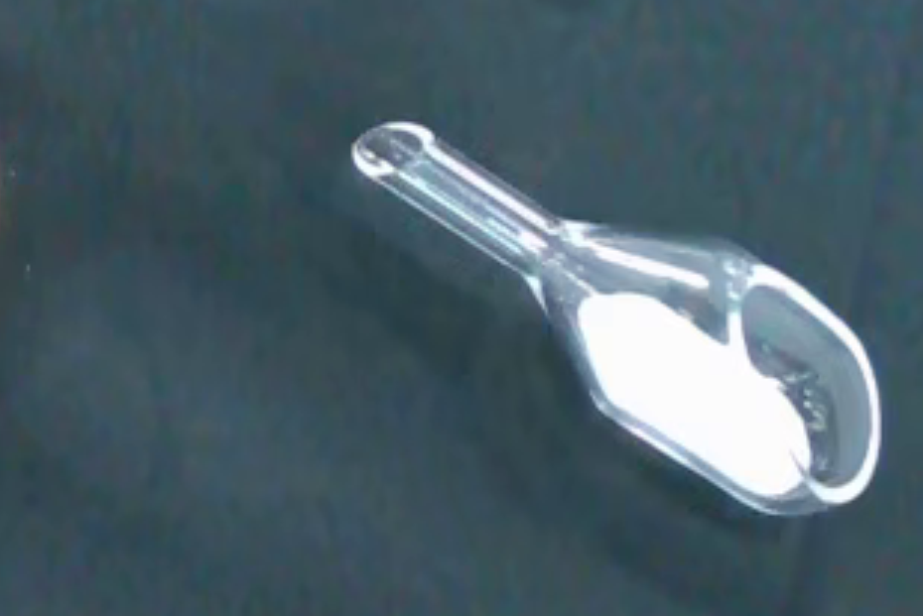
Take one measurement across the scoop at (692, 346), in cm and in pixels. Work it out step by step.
Actual size ≈ 10.8 cm
Edges: (355, 141), (879, 460)
Size in the image = √((879 - 355)² + (460 - 141)²) = 613 px
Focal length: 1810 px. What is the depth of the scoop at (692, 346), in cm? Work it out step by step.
Depth = focal length · actual size / size in the image = 1810 · 10.8 / 613 = 31.9 cm
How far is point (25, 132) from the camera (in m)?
0.29
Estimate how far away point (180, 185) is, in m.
0.30
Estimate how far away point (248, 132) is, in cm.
30.5
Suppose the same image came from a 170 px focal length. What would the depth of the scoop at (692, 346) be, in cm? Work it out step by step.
Depth = focal length · actual size / size in the image = 170 · 10.8 / 613 = 3.0 cm
